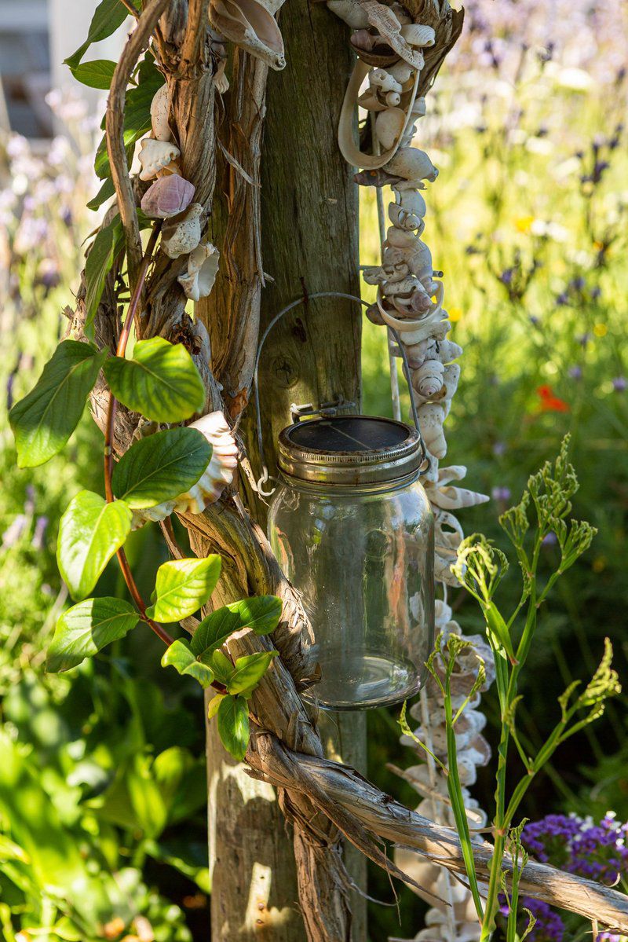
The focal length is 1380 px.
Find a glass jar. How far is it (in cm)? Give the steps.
Pixel: (359, 554)
Edge pixels: (339, 418), (378, 704)
Size in the image = √((378 − 339)² + (704 − 418)²) = 289 px
Real size ≈ 18.1 cm
Distance = focal length × real size / size in the image = 1380 × 18.1 / 289 = 86.4 cm
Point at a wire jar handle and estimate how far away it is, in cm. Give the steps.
Pixel: (257, 391)
Edge pixels: (255, 489), (368, 302)
Size in the image = √((368 − 255)² + (489 − 302)²) = 218 px
Real size ≈ 13.8 cm
Distance = focal length × real size / size in the image = 1380 × 13.8 / 218 = 87.4 cm
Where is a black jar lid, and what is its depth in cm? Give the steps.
Pixel: (349, 451)
Edge pixels: (279, 451), (421, 451)
Size in the image = 421 − 279 = 142 px
Real size ≈ 8.4 cm
Distance = focal length × real size / size in the image = 1380 × 8.4 / 142 = 81.6 cm
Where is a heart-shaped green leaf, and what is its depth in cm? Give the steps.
Pixel: (55, 402)
Edge pixels: (19, 465), (88, 344)
Size in the image = √((88 − 19)² + (465 − 344)²) = 139 px
Real size ≈ 6.9 cm
Distance = focal length × real size / size in the image = 1380 × 6.9 / 139 = 68.5 cm
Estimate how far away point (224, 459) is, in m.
0.741
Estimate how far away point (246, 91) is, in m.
0.751
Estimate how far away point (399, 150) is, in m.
0.862
